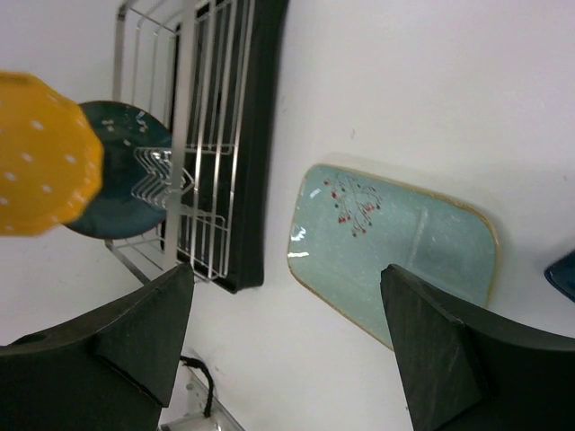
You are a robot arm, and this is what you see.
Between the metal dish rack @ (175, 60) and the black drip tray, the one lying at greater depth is the metal dish rack.
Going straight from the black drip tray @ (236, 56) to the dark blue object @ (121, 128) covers 22.9 centimeters.
